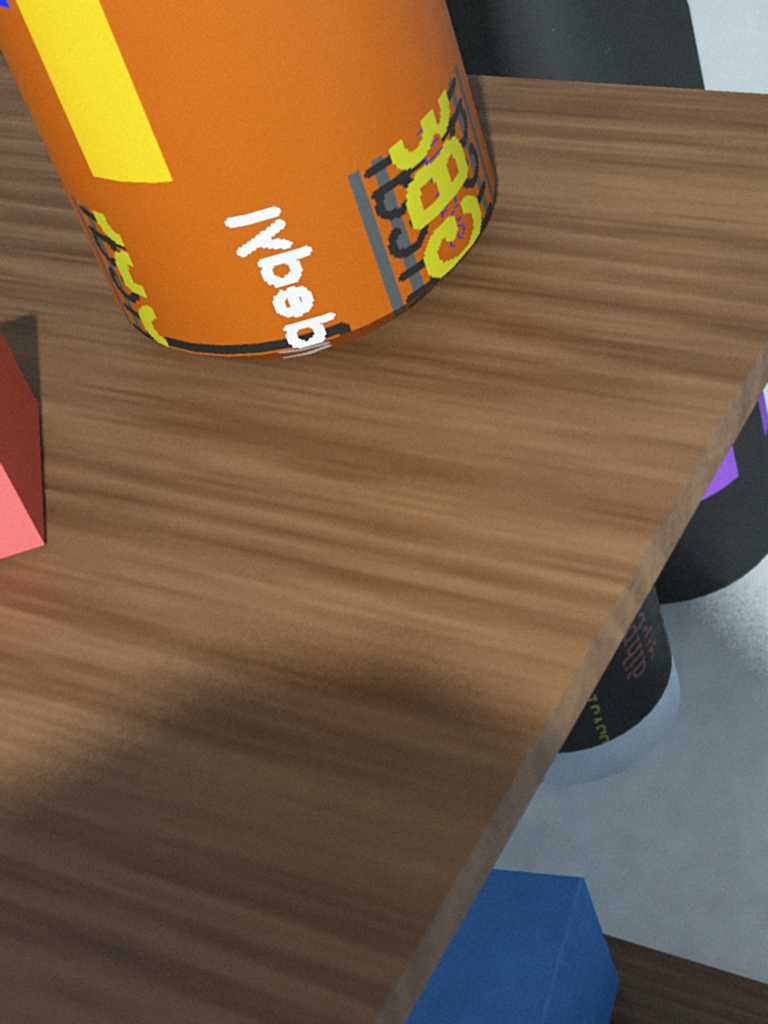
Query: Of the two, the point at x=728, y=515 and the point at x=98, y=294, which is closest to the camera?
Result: The point at x=98, y=294
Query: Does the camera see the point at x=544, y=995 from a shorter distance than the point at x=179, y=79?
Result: Nope
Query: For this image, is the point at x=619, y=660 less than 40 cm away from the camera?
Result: Nope
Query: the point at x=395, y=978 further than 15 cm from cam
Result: Yep
